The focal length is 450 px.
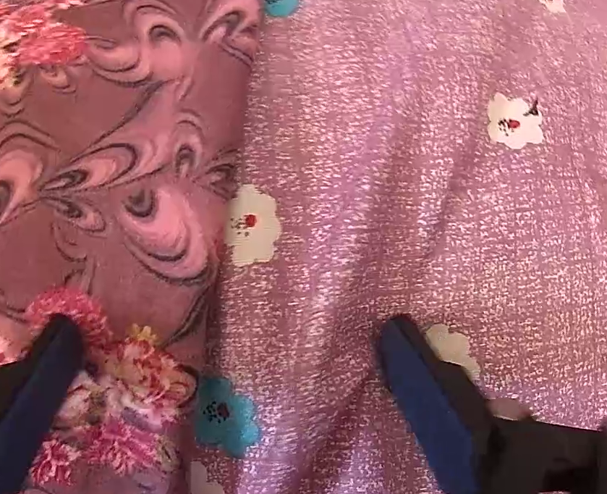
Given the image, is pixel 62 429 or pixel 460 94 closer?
pixel 62 429

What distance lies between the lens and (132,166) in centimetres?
11.9

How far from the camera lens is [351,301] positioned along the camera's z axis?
113 mm

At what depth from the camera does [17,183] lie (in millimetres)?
113

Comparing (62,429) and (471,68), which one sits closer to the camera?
(62,429)

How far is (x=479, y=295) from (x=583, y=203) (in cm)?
5.5

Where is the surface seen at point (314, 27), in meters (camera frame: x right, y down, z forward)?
(0.006, -0.078, 0.147)

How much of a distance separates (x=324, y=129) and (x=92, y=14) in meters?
0.102

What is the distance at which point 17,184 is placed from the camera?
0.372 ft

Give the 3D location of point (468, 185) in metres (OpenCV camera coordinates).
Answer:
(0.050, -0.017, 0.127)

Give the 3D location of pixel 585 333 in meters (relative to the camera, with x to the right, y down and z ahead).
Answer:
(0.086, 0.028, 0.113)

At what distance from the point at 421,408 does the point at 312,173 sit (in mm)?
69

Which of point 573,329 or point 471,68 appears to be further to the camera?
point 471,68

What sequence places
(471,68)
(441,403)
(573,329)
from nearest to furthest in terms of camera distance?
(441,403) < (573,329) < (471,68)

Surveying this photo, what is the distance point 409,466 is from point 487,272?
2.19 inches

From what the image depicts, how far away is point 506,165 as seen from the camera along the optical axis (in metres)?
0.131

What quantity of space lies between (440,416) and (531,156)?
3.69 inches

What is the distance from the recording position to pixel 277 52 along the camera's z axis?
0.462ft

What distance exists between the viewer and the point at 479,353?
0.365 feet

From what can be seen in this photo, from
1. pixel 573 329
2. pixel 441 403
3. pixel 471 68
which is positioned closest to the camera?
pixel 441 403

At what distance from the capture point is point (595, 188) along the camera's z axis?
0.132 meters

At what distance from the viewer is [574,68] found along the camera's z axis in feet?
0.508

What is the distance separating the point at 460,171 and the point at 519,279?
0.120ft
